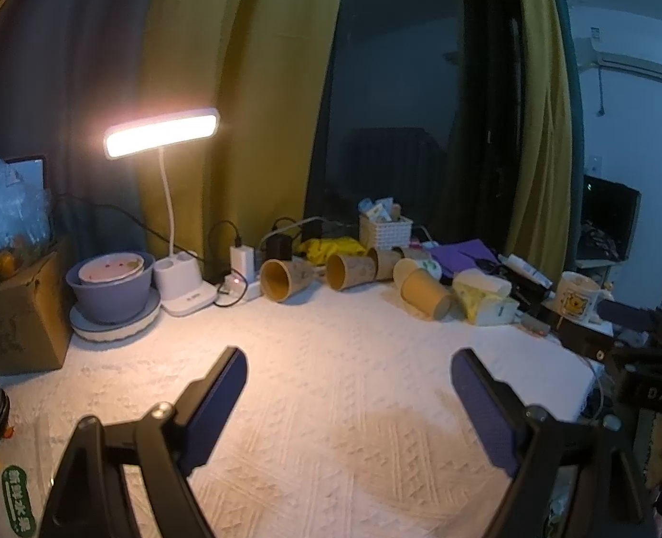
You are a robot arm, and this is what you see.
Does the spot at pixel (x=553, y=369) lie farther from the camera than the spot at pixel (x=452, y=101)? no
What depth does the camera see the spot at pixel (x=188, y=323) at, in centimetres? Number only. 42.2
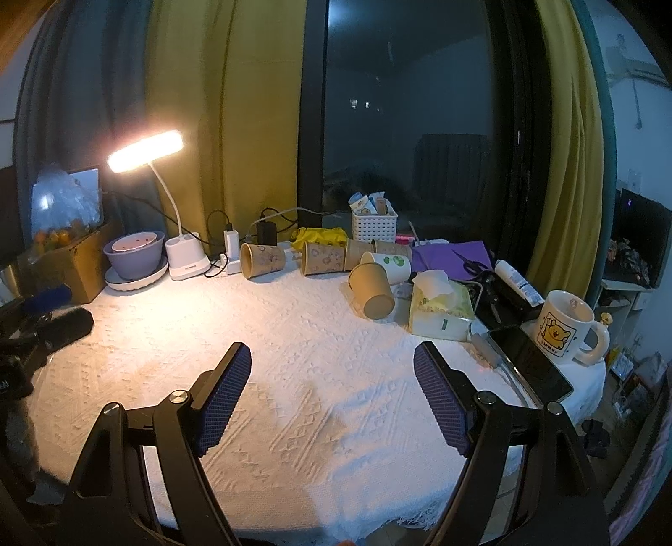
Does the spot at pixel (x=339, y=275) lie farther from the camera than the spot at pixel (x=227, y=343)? yes
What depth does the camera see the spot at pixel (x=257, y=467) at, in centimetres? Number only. 18.6
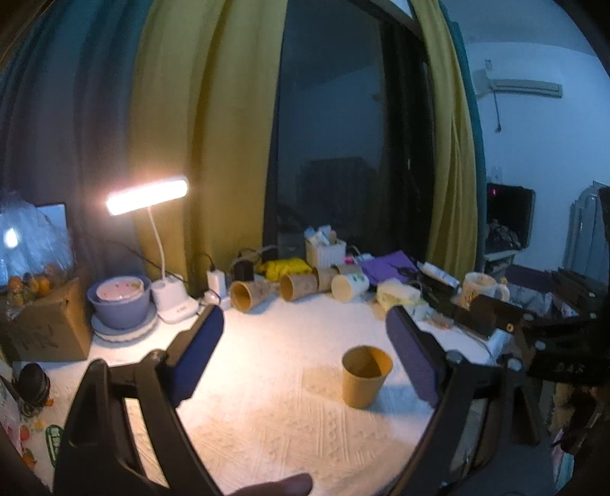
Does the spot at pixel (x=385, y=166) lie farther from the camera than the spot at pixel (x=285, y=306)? yes
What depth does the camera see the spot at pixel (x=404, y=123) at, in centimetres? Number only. 104.4
